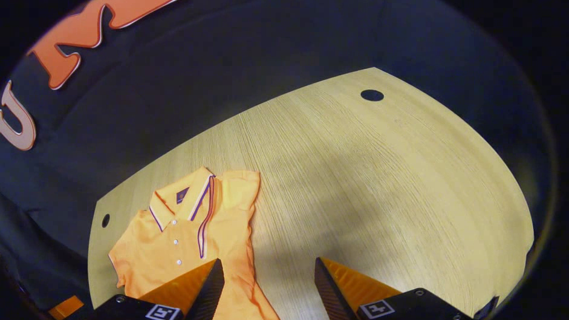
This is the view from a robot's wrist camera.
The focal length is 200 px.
**Question:** Camera-to-folded sleeve at (x=231, y=202) range? A rough figure will do.
**Answer:** 276 mm

**Question:** Need to know if the spot at pixel (x=100, y=157) is further from the camera than the shirt at (x=195, y=243).
**Answer:** Yes

**Question:** Which is further off, the spot at pixel (x=354, y=299) or the spot at pixel (x=373, y=167)?
**Answer:** The spot at pixel (x=373, y=167)

